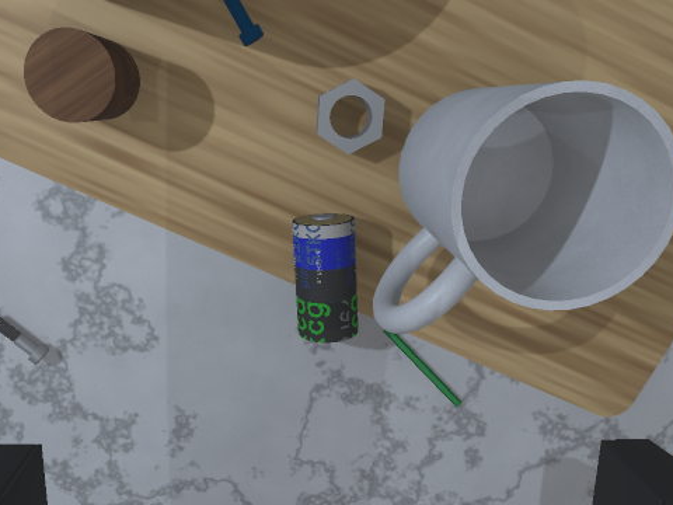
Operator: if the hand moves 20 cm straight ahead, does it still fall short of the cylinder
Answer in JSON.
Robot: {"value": false}
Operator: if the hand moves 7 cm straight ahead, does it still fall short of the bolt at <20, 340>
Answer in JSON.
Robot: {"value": true}
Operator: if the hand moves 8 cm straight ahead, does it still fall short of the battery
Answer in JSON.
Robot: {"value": true}
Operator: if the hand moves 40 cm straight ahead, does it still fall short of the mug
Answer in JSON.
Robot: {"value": false}
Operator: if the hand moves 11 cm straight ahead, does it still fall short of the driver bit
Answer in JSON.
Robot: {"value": true}
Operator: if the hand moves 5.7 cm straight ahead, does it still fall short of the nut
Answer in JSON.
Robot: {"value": true}
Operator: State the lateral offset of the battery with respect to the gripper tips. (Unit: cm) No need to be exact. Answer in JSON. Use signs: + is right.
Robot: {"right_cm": 1}
